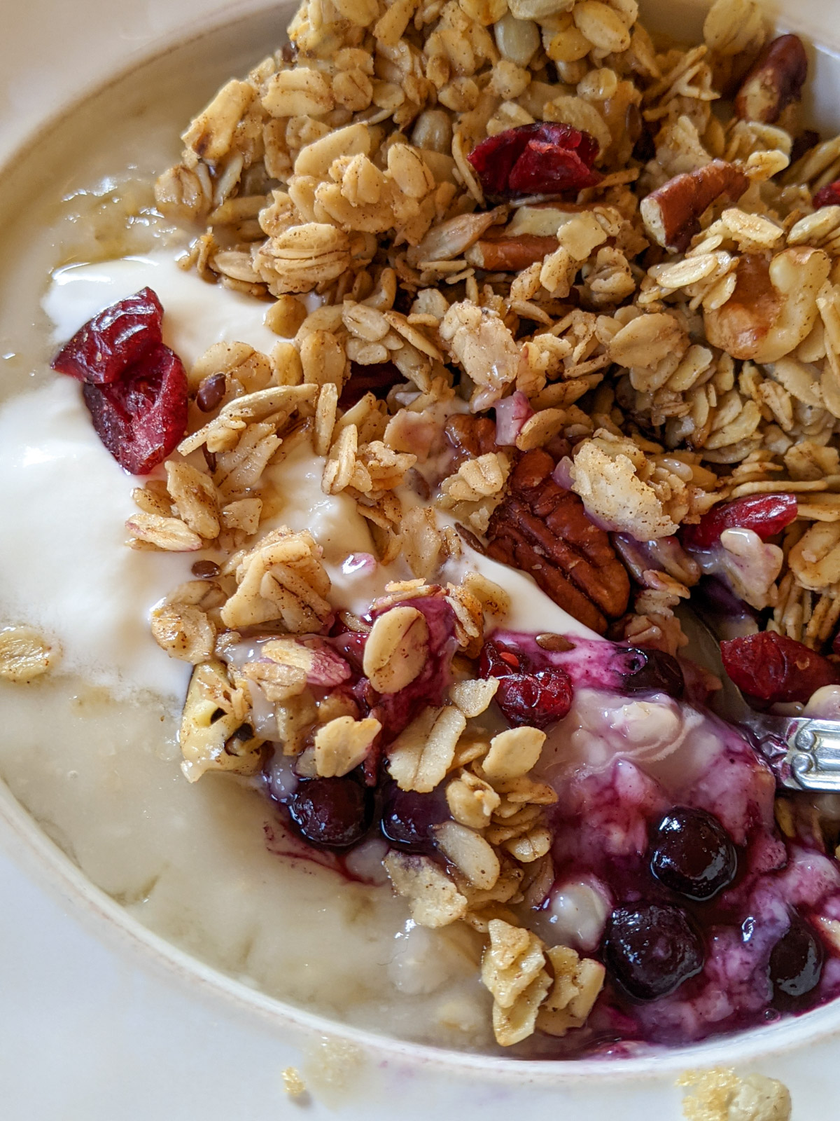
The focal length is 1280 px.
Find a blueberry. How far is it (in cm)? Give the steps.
Pixel: (652, 950)
Opposite edges: (606, 934), (703, 967)
Size in the image = sqrt((703 - 606)^2 + (967 - 934)^2) = 102 px
Actual size: about 1.0 cm
Depth = focal length * actual size / size in the image = 1280 * 1.0 / 102 = 12.5 cm
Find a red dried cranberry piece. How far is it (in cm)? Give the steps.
Pixel: (141, 410)
Opposite edges: (120, 465), (167, 347)
Size in the image = sqrt((167 - 120)^2 + (465 - 347)^2) = 127 px
Actual size: about 1.4 cm
Depth = focal length * actual size / size in the image = 1280 * 1.4 / 127 = 14.1 cm
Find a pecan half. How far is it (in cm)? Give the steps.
Pixel: (557, 544)
Opposite edges: (509, 479), (613, 618)
Size in the image = sqrt((613 - 509)^2 + (618 - 479)^2) = 174 px
Actual size: about 2.0 cm
Depth = focal length * actual size / size in the image = 1280 * 2.0 / 174 = 14.7 cm
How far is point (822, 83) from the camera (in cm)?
16.2
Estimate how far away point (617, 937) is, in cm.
13.1
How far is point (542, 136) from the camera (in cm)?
14.9
